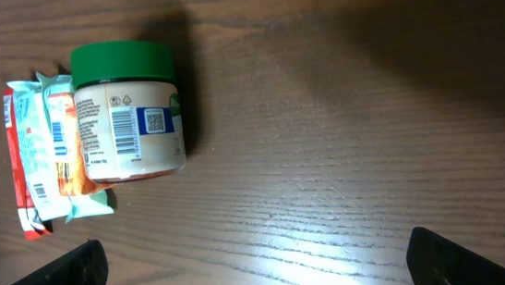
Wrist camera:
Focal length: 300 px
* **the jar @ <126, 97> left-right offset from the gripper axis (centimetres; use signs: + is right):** -7.5
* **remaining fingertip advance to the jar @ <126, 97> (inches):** 4.1
